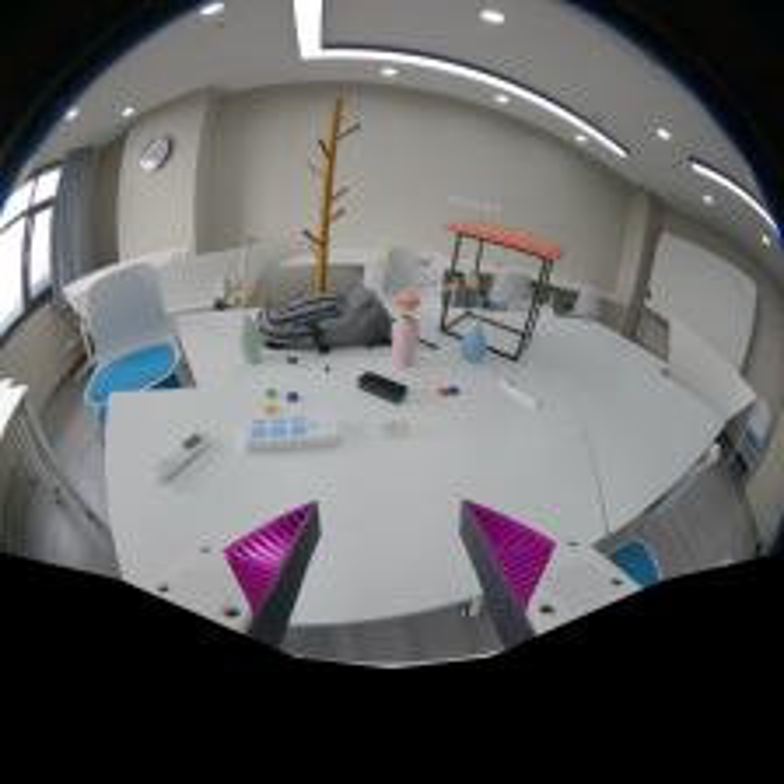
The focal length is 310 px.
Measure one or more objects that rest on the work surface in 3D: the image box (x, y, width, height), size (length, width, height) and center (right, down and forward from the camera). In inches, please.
white remote control: [245, 416, 95, 36]; [8.1, 2.9, 1.3]; [-8.7, 3.7, 25.6] in

